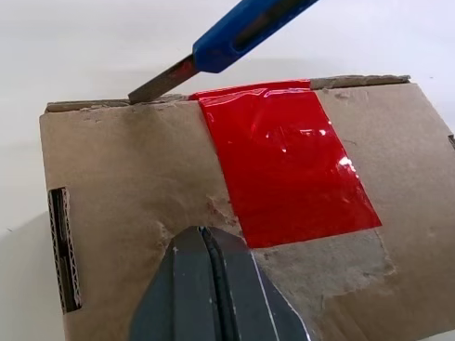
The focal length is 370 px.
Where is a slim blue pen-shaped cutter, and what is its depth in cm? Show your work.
Pixel: (250, 30)
Edges: (219, 20), (243, 55)
Size in pixels = sqrt((243 - 219)^2 + (55 - 20)^2) = 42 px
Physical size: about 1.1 cm
Depth = focal length * physical size / size in pixels = 370 * 1.1 / 42 = 9.7 cm
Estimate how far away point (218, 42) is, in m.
0.10
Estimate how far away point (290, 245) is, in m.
0.11
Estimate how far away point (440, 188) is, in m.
0.12
